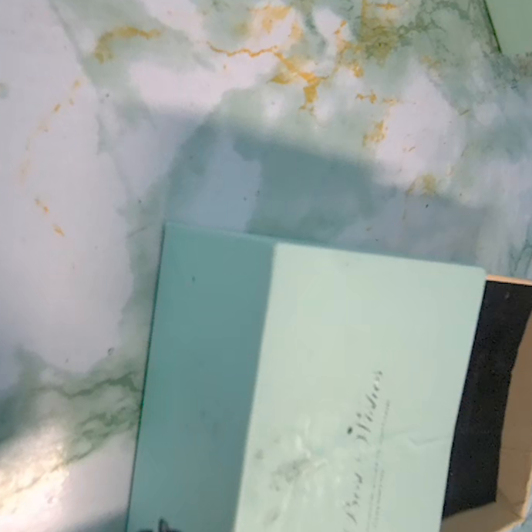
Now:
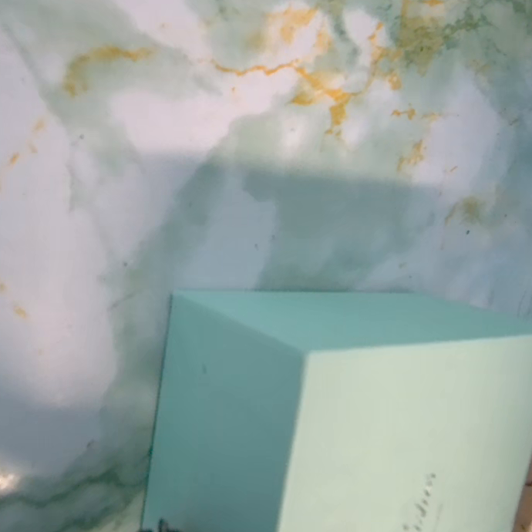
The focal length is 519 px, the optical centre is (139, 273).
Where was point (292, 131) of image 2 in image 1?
[273, 104]
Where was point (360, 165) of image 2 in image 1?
[330, 138]
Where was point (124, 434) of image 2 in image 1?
[137, 346]
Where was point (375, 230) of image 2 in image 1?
[345, 195]
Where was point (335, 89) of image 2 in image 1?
[307, 73]
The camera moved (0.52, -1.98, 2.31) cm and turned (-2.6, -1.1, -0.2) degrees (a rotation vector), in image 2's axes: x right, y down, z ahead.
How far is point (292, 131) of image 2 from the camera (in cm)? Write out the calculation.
Match in image 1: (273, 104)
Lens distortion: small, but non-square pixels can throw off triangulation
Depth ≈ 11.6 cm
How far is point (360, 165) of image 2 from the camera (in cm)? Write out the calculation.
Match in image 1: (330, 138)
Lens distortion: small, but non-square pixels can throw off triangulation
Depth ≈ 13.1 cm
